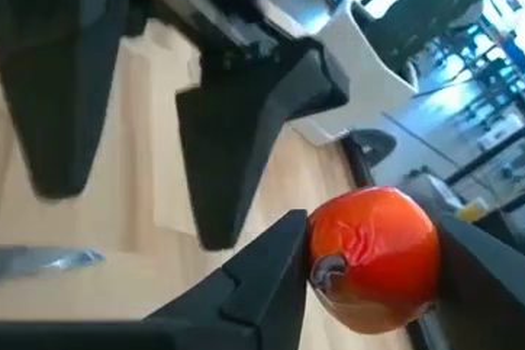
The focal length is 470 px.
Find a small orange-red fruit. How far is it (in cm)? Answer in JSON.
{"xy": [374, 256], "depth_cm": 8.7}
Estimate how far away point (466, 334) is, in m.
0.082
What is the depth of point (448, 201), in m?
3.156
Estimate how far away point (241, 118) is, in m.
0.170
